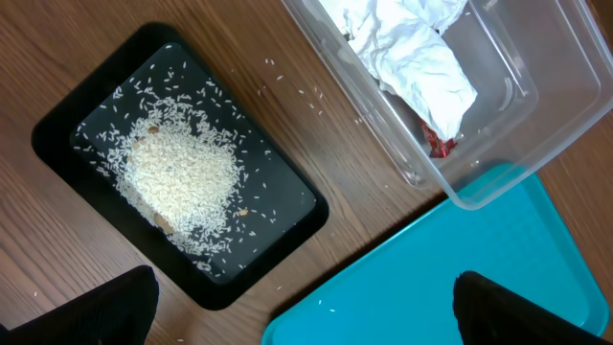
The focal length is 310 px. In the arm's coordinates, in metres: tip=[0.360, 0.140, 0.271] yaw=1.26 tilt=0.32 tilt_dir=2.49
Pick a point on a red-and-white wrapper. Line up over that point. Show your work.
Red-and-white wrapper: at (440, 143)
Spot straight below the gripper: (281, 165)
Error right in the image ≈ 0.167 m
Error up in the image ≈ 0.029 m
Image right, in the arm's axes = (cos(yaw), sin(yaw)) = (cos(1.26), sin(1.26)) = (0.306, 0.952)
Image up, in the arm's axes = (-sin(yaw), cos(yaw)) = (-0.952, 0.306)
Move = error right · image right + error up · image up = 0.167 · (0.306, 0.952) + 0.029 · (-0.952, 0.306) = (0.023, 0.168) m
New position = tip + move = (0.360, 0.140) + (0.023, 0.168) = (0.383, 0.308) m
Length of the move = √(0.023² + 0.168²) = 0.170 m
Lined up before the move (within 0.02 m)? 0.170 ≥ 0.02, so no
